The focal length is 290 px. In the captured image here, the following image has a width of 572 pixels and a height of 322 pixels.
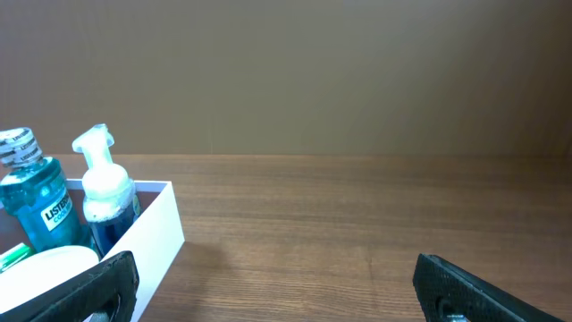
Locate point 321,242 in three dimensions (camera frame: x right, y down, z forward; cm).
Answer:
(5.0, 10.9, 38.3)

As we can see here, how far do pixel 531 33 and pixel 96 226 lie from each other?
717 mm

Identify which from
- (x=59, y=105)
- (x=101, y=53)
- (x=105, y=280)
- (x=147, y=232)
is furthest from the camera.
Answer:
(x=59, y=105)

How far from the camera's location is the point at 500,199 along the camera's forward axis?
460 millimetres

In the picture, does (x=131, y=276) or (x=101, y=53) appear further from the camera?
(x=101, y=53)

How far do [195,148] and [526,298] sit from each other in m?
0.597

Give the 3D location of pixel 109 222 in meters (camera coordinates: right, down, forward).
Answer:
(-0.173, 0.062, 0.287)

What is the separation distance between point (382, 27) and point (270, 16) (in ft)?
0.666

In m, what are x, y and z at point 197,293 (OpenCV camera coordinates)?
(-0.093, 0.146, 0.314)

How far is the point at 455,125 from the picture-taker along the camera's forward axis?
23.08 inches

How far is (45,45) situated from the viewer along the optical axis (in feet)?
1.882

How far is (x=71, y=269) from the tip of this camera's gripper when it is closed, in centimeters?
24.0

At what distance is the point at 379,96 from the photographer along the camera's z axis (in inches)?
22.51

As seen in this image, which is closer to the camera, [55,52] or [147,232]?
[147,232]

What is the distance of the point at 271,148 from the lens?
2.093ft

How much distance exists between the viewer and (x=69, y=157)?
664 millimetres

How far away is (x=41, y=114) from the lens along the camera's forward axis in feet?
2.108

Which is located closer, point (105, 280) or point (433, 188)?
point (105, 280)

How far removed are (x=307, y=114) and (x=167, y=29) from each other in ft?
1.030

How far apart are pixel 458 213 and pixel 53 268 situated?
496 millimetres

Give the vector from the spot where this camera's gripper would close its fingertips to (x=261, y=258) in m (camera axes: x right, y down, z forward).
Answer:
(-0.027, 0.087, 0.266)

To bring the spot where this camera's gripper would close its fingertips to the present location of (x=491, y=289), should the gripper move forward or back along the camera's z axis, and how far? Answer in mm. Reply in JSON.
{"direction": "back", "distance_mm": 26}

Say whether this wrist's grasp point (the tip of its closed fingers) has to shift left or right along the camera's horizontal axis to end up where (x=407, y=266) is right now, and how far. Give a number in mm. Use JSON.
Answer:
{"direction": "right", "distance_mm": 147}

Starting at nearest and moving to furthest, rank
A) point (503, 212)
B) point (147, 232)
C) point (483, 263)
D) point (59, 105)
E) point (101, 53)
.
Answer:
1. point (147, 232)
2. point (483, 263)
3. point (503, 212)
4. point (101, 53)
5. point (59, 105)

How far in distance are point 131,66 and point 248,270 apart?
1.568ft

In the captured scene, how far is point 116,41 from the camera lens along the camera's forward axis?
1.838ft

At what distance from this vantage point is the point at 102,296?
7.5 centimetres
